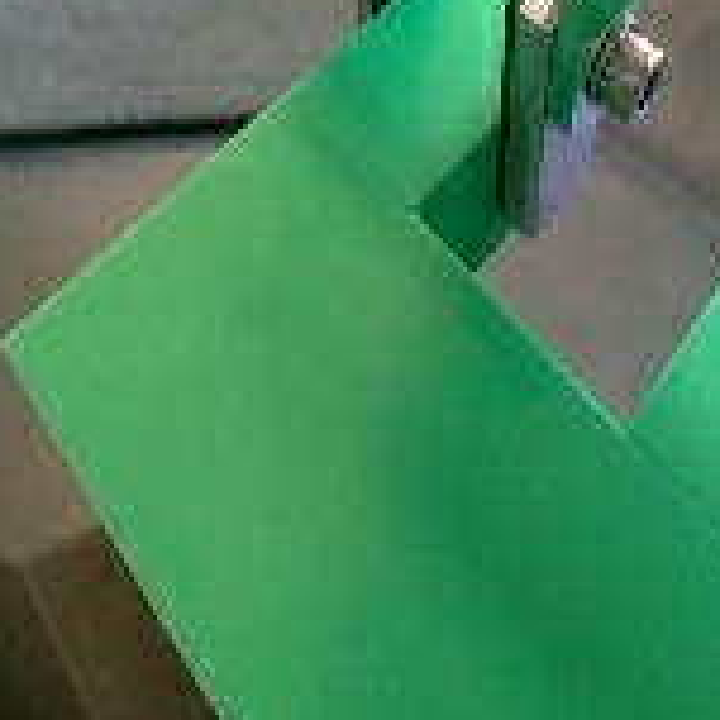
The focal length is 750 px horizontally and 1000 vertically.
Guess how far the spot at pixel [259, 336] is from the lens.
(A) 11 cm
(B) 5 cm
A
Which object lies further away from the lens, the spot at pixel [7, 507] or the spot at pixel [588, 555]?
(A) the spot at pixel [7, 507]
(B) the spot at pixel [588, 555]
A
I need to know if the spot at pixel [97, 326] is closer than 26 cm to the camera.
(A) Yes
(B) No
A
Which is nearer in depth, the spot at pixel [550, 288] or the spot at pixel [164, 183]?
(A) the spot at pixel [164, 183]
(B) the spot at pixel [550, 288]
A
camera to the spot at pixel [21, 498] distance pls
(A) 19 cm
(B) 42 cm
A
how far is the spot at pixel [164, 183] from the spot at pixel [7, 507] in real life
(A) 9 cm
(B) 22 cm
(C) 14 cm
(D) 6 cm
C
